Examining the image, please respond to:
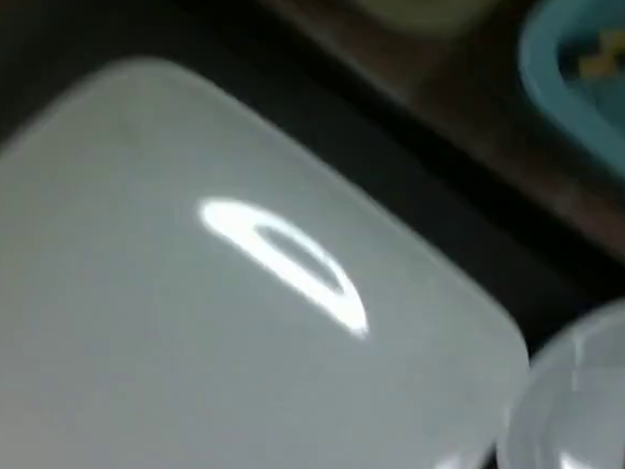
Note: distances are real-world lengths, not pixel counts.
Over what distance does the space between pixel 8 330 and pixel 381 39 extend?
0.189 metres

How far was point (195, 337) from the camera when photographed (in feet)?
1.254

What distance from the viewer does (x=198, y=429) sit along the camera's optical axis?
380 millimetres

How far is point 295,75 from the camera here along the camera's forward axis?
0.402 metres

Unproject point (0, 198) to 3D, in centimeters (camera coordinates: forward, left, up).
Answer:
(37.0, 11.6, 1.4)

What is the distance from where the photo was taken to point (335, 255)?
0.398m

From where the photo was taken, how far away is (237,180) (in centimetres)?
39.2

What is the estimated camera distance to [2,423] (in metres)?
0.362

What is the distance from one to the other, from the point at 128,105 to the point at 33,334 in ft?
0.309

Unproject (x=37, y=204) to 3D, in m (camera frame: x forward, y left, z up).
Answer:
(0.373, 0.103, 0.011)

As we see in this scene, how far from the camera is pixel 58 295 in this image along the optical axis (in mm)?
371

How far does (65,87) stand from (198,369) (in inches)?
4.72

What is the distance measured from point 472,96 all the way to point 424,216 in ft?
0.187

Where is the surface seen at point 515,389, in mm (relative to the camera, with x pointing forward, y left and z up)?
(412, -85, -65)

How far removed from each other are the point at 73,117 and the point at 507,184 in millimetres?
181

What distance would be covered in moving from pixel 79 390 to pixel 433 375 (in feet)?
0.460

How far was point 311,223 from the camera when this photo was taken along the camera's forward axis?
0.397m

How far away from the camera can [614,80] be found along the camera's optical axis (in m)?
0.434
